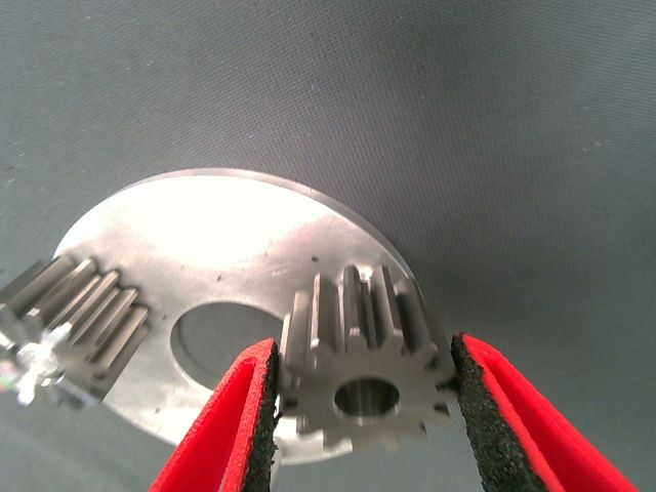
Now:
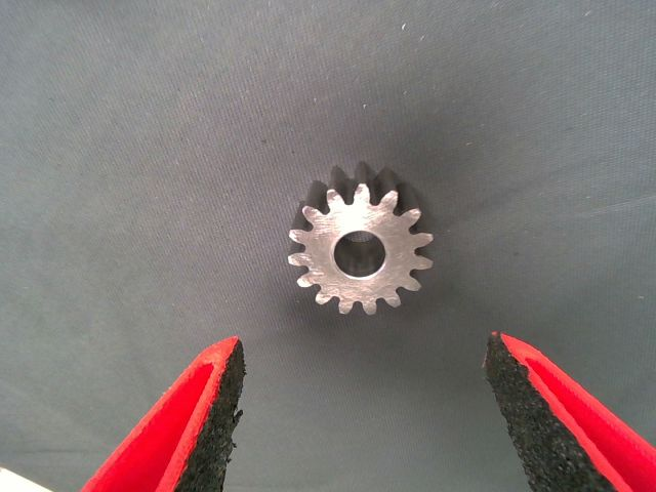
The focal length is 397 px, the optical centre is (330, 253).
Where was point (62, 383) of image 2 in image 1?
out of view
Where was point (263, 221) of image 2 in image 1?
out of view
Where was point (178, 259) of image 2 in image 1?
out of view
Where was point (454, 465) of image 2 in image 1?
out of view
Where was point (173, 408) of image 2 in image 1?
on the gripper
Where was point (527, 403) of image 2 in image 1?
on the gripper
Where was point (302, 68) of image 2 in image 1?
[449, 474]
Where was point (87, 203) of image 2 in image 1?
out of view
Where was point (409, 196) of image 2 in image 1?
on the gripper
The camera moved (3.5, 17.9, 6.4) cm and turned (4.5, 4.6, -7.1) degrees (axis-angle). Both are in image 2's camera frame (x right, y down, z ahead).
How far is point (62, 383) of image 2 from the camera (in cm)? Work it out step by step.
Match in image 1: out of view, so can't triangulate
Estimated depth ~ 17.8 cm
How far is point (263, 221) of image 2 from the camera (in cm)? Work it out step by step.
Match in image 1: out of view, so can't triangulate
Estimated depth ~ 13.8 cm
